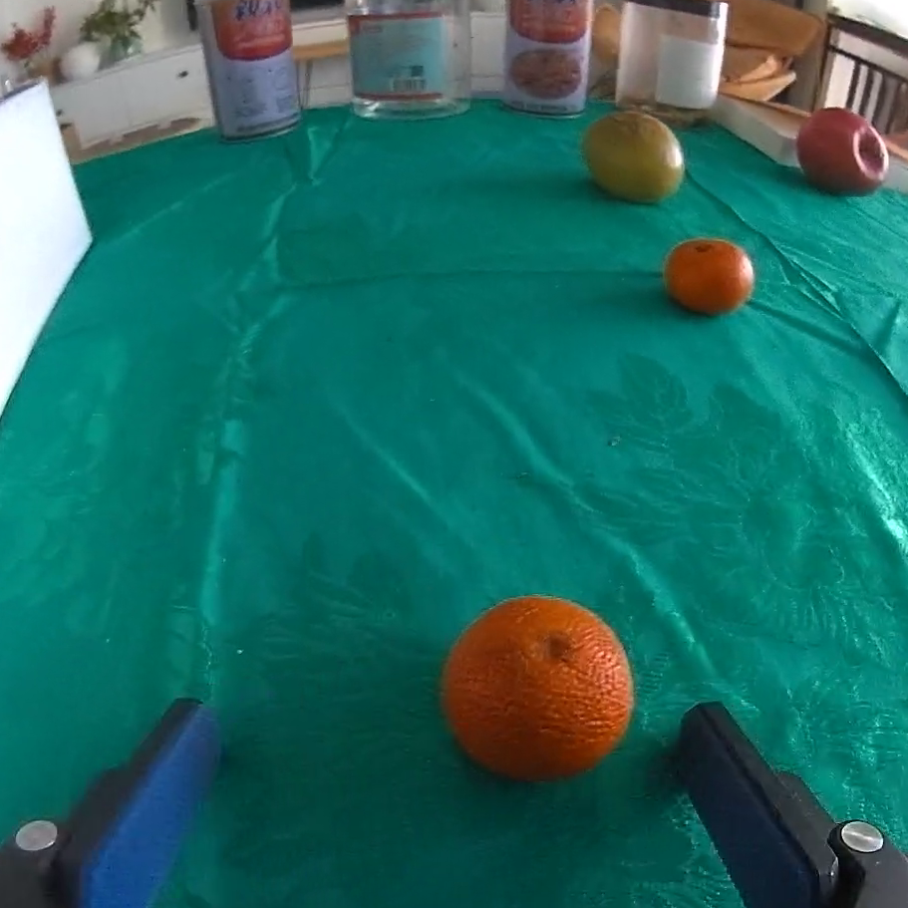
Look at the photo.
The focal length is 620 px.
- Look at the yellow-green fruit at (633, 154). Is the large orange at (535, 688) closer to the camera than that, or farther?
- Closer.
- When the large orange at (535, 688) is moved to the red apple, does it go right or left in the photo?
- Right.
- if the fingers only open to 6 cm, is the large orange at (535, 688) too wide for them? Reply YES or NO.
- NO.
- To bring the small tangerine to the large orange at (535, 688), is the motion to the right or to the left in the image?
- Left.
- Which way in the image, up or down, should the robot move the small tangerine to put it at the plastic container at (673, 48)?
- Up.
